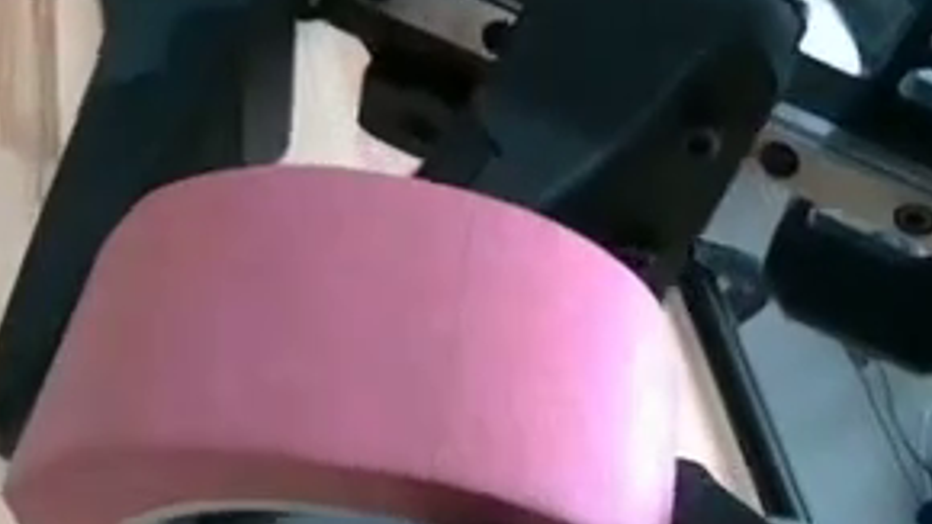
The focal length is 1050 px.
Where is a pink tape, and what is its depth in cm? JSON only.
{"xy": [358, 345], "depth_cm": 7.7}
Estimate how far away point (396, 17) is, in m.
0.151
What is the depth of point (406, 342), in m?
0.077
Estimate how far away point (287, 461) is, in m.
0.074
